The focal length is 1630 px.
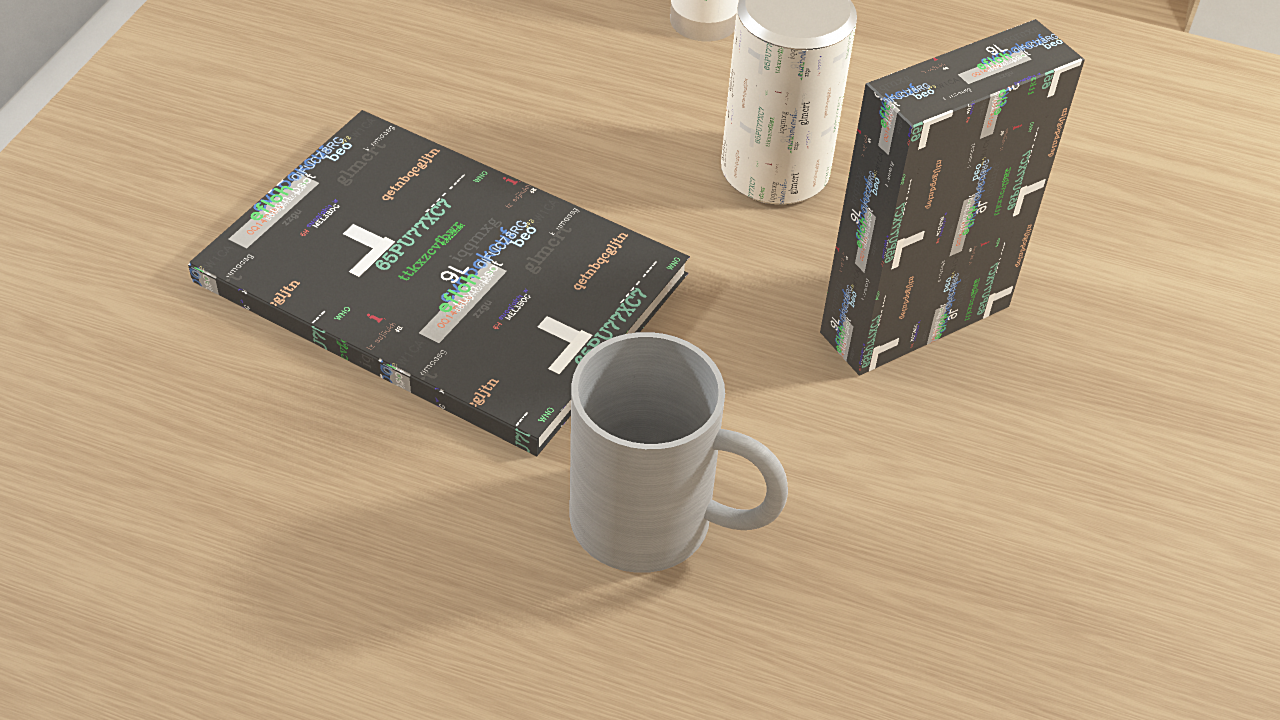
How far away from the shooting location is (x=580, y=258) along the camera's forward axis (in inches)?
35.82

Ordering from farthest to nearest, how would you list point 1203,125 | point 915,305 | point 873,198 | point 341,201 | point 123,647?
point 1203,125 > point 341,201 > point 915,305 > point 873,198 > point 123,647

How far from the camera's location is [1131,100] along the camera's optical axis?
1.05 m

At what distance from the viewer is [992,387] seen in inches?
34.57

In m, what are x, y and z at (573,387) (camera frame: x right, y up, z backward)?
(-0.030, -0.012, -0.739)

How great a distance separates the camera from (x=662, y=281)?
0.90 metres

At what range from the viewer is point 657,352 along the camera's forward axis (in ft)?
2.52

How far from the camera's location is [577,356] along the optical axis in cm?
86.1

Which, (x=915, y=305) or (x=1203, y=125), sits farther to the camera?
(x=1203, y=125)

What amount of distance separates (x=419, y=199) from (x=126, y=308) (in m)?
0.17

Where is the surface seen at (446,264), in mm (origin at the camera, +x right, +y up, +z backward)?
(-107, 53, -903)

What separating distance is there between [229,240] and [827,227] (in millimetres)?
342

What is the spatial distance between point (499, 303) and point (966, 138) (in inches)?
10.47

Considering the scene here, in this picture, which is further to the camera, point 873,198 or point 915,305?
point 915,305

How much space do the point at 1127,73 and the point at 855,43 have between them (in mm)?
178

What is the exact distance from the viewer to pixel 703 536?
31.50 inches

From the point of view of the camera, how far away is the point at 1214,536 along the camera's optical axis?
81.8 cm
